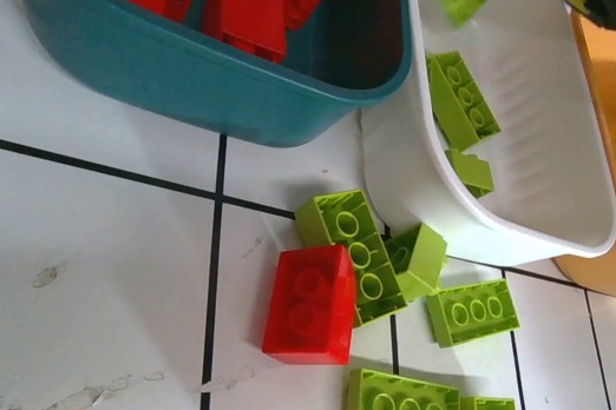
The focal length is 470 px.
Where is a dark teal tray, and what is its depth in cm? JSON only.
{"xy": [154, 63], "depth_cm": 16.7}
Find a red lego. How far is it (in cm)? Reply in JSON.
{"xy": [310, 315], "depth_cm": 19.3}
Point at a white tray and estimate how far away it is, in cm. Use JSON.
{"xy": [552, 203], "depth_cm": 31.8}
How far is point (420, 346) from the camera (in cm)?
25.5
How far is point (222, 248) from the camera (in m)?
0.208
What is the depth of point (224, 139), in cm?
22.6
